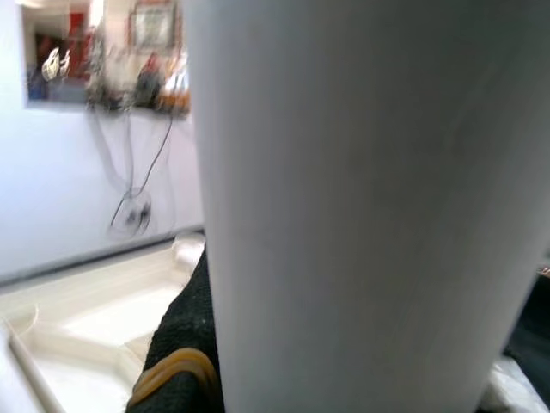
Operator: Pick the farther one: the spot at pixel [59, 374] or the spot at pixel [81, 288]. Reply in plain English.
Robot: Of the pair the spot at pixel [59, 374] and the spot at pixel [81, 288], the one farther out is the spot at pixel [81, 288].
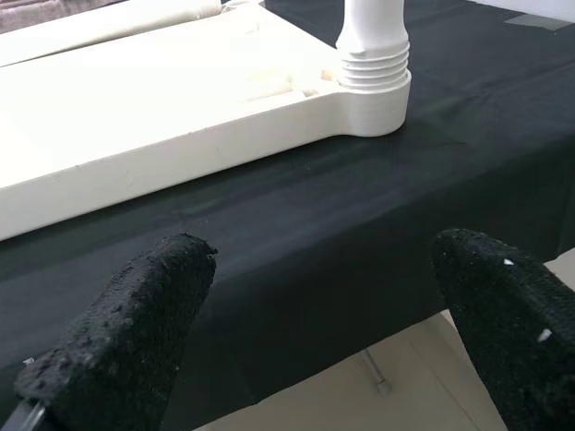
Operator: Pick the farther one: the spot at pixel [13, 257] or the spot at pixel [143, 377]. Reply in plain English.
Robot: Of the pair the spot at pixel [13, 257] and the spot at pixel [143, 377], the one farther out is the spot at pixel [13, 257].
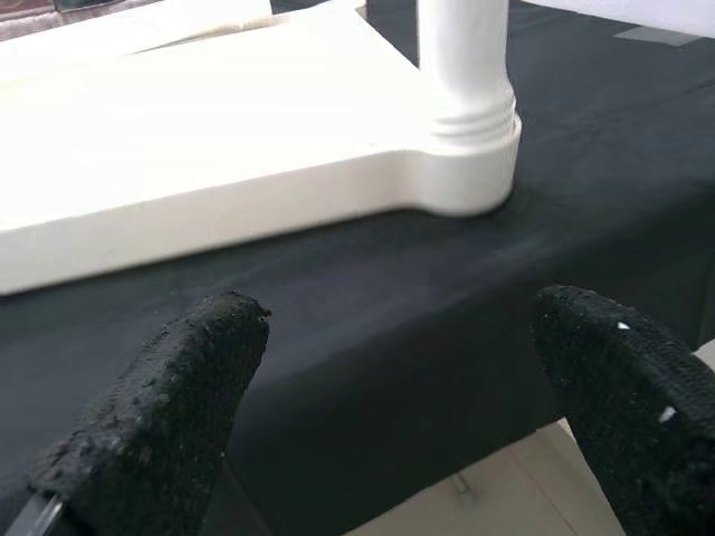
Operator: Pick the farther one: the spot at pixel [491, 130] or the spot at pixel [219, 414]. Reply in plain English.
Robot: Of the pair the spot at pixel [491, 130] and the spot at pixel [219, 414], the one farther out is the spot at pixel [491, 130].
